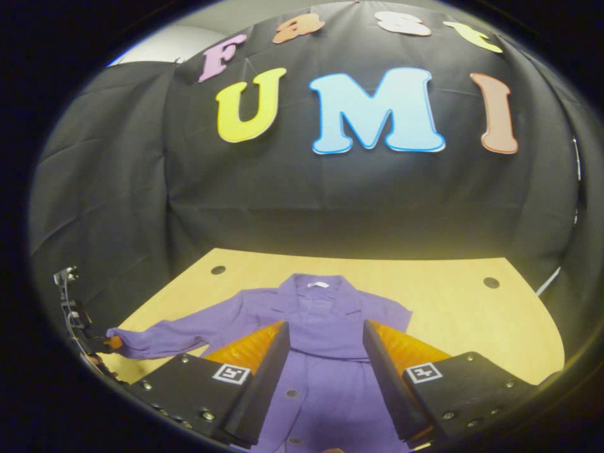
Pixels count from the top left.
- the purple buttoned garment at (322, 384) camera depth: 213 millimeters
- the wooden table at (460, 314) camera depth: 284 millimeters
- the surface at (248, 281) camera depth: 545 millimeters
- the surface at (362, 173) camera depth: 499 millimeters
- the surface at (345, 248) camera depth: 602 millimeters
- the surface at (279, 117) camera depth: 543 millimeters
